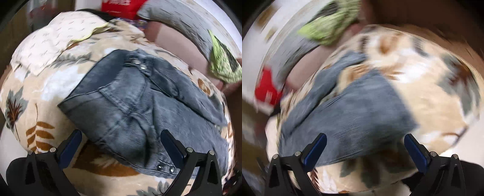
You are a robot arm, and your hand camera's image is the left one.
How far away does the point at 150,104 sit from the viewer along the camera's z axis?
0.16m

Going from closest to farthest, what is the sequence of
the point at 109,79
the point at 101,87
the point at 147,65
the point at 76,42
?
the point at 101,87 → the point at 109,79 → the point at 147,65 → the point at 76,42

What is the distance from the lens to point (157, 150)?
0.11 m

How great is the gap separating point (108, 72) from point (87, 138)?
0.13 metres

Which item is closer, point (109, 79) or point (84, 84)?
point (84, 84)

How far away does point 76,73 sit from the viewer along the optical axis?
6.83 inches

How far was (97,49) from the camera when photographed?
204 millimetres

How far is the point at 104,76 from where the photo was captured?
0.17 meters

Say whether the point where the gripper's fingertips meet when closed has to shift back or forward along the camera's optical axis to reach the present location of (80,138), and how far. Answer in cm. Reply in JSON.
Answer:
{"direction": "back", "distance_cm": 3.1}

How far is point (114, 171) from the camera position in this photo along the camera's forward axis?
11.2 cm

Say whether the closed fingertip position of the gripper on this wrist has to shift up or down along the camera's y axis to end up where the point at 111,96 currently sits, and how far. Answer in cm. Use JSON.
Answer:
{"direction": "up", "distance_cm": 4.6}

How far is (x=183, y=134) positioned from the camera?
6.37 inches

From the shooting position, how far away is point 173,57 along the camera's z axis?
395 mm

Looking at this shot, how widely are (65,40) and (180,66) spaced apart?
502 millimetres

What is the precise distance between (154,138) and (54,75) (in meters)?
0.23

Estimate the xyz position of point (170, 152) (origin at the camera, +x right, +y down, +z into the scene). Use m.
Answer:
(0.052, 0.051, 0.080)

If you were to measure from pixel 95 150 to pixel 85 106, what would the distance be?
6.6 centimetres

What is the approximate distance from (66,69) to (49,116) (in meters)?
0.11

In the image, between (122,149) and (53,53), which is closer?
(122,149)

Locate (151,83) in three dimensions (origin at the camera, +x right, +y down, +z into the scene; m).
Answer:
(0.073, -0.047, 0.209)

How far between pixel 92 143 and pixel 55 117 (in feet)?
0.25

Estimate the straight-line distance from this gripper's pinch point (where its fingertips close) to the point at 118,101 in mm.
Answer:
40

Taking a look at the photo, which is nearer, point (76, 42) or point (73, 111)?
point (73, 111)

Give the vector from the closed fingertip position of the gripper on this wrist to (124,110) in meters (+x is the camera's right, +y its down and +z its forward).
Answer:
(0.006, -0.025, 0.007)

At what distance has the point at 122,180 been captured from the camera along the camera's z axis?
0.349 feet

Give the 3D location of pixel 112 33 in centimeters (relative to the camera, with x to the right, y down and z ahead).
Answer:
(-4.0, -35.9, 37.3)

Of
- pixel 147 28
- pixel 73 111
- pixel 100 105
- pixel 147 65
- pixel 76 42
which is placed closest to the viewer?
pixel 73 111
